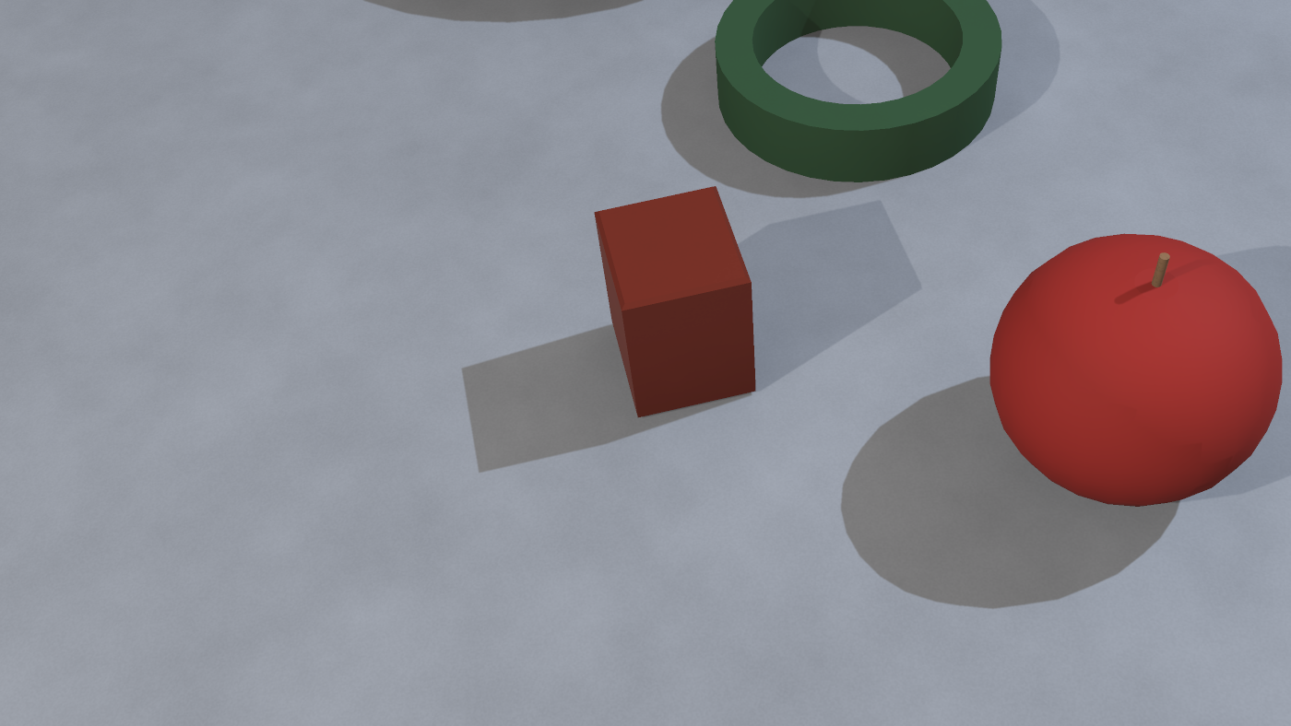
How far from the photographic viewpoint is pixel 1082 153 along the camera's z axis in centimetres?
48.1

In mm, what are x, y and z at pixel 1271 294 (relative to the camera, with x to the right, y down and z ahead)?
(199, -22, 433)

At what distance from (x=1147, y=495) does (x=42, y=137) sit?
0.431 meters

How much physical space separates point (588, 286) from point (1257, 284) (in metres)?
0.217

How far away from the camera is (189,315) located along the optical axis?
0.469m

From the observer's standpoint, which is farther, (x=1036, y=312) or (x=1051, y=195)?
(x=1051, y=195)

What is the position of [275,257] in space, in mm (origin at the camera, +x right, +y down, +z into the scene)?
(-132, -38, 483)

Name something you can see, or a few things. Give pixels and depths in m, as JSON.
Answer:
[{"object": "block", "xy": [678, 300], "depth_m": 0.385}]

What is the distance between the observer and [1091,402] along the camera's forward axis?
34.5cm

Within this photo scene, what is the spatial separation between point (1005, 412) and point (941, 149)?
139mm

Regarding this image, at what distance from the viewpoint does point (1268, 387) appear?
348 mm

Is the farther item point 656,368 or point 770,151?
point 770,151

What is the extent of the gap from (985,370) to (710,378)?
0.087 meters

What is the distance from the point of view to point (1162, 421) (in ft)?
1.116

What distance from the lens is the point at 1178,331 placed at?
0.340 m

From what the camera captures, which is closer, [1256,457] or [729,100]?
[1256,457]

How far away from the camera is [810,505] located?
1.304 ft

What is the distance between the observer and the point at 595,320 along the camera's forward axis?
45.1 cm
